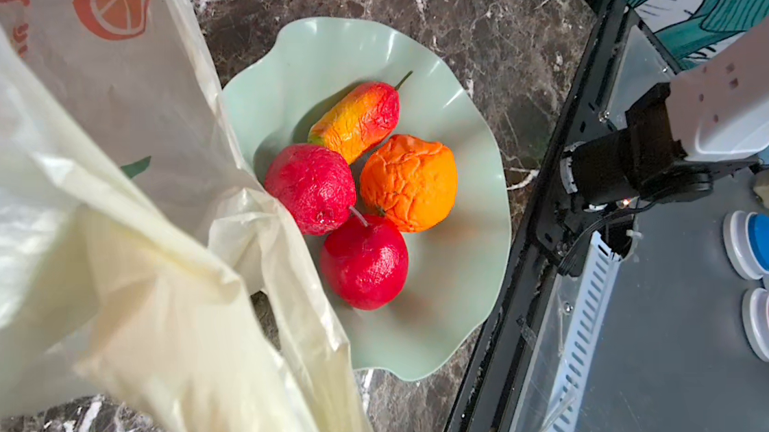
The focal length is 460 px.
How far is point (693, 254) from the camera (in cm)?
57.2
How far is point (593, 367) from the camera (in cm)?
44.2
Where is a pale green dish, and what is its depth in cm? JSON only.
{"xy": [330, 54], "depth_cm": 32.0}
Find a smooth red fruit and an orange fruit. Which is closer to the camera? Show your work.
Smooth red fruit: at (307, 180), depth ≈ 27.9 cm
Orange fruit: at (408, 180), depth ≈ 31.1 cm
Compare the depths: 27.9 < 31.1
Closer to the camera: smooth red fruit
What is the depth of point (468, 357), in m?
0.380
